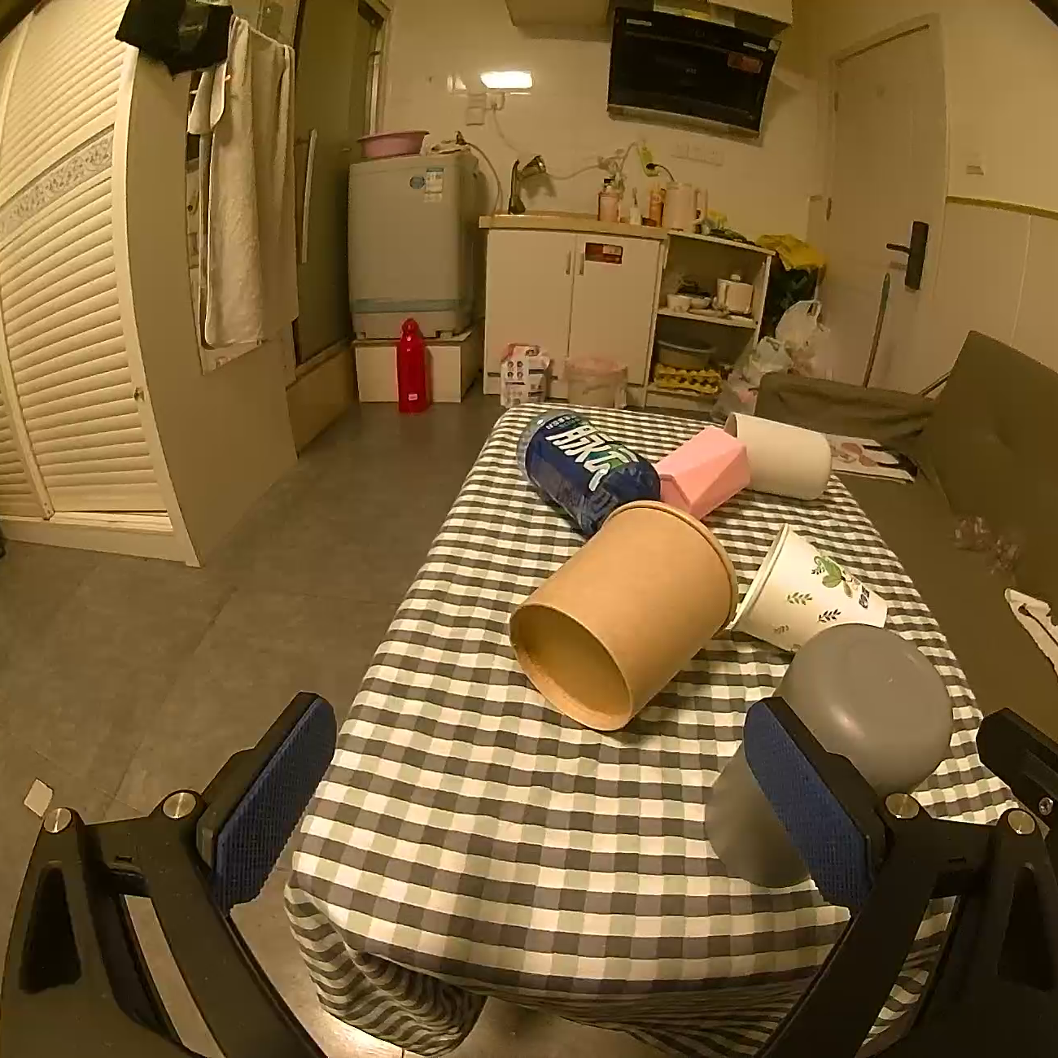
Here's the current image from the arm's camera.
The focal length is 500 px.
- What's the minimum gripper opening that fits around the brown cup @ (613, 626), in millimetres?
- Approximately 72 millimetres.
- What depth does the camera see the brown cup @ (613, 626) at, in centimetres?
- Approximately 19.8 centimetres.
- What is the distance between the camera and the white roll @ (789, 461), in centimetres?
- Approximately 41.2 centimetres.
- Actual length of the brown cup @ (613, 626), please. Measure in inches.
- Approximately 4.6 inches.
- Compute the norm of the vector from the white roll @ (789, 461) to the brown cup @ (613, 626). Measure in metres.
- Approximately 0.315 metres.
